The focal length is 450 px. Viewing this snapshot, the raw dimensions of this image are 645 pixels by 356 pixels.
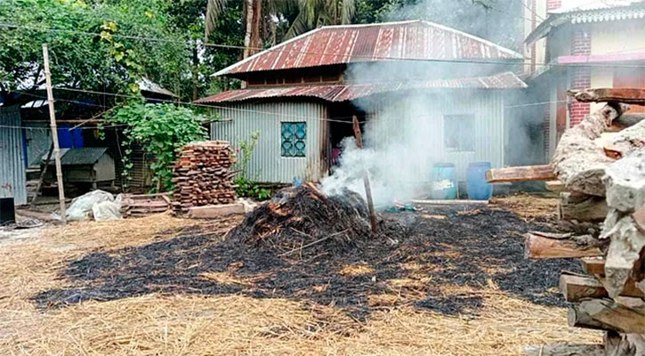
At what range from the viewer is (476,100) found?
11352 mm

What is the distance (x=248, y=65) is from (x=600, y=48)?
9718 mm

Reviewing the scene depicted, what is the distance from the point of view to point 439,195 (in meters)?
11.1

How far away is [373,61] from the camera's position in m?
13.2

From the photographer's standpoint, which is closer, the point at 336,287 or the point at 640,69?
the point at 336,287

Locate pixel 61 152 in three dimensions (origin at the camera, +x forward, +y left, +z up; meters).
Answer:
(14.80, 8.50, 0.83)

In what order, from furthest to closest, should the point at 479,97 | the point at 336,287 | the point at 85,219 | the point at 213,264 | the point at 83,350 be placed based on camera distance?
the point at 479,97 > the point at 85,219 > the point at 213,264 > the point at 336,287 > the point at 83,350

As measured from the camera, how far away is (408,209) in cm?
943

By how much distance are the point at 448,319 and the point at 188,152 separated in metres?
7.65

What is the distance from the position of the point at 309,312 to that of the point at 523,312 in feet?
6.25

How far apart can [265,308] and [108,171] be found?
12.3 metres

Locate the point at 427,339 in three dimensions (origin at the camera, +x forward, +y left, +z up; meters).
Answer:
(3.50, -0.81, -1.25)

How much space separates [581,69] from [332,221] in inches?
299

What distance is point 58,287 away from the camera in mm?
4945

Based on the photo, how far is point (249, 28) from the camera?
1683cm

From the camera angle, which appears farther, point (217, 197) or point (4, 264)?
point (217, 197)

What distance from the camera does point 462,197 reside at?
448 inches

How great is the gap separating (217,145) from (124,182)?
583 centimetres

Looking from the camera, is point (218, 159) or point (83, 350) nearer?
point (83, 350)

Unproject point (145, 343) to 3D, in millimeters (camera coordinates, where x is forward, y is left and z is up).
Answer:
(3512, 1371, -1278)

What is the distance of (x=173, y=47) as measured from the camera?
1484cm

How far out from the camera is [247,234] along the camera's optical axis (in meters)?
6.72

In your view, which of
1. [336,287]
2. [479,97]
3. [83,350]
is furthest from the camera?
[479,97]
